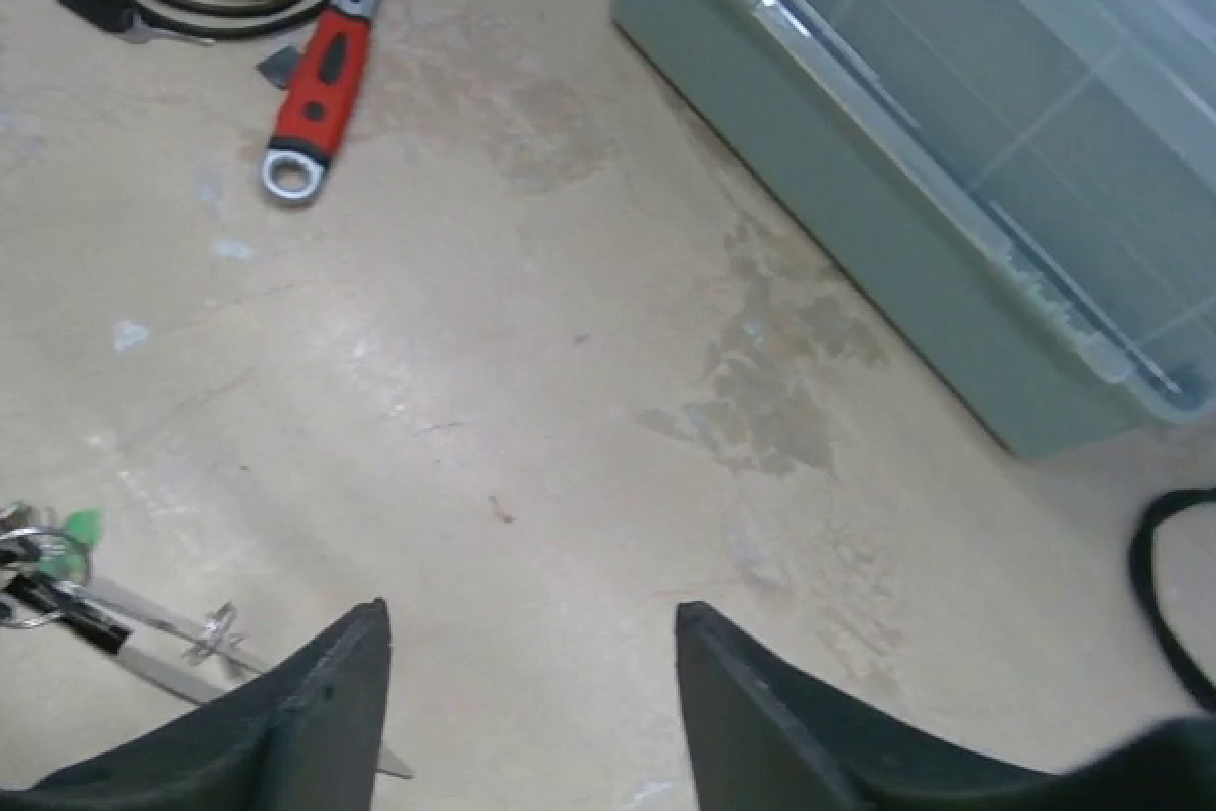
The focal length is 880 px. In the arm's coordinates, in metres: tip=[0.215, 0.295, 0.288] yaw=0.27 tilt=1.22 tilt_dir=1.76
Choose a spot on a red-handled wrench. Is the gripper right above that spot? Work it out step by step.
Red-handled wrench: pixel (317, 107)
Going straight down, the gripper lands at: (403, 725)
Offset right in the image ≈ -0.071 m
Offset up in the image ≈ 0.326 m
Image right, in the arm's axes = (cos(yaw), sin(yaw)) = (cos(0.27), sin(0.27)) = (0.964, 0.267)
Image up, in the arm's axes = (-sin(yaw), cos(yaw)) = (-0.267, 0.964)
Move = offset right × image right + offset up × image up = -0.071 × (0.964, 0.267) + 0.326 × (-0.267, 0.964) = (-0.155, 0.295) m
New position = tip + move = (0.215, 0.295) + (-0.155, 0.295) = (0.060, 0.590) m
Distance to move = √((-0.155)² + 0.295²) = 0.333 m
Lined up (within 0.02 m)? 0.333 ≥ 0.02, so no
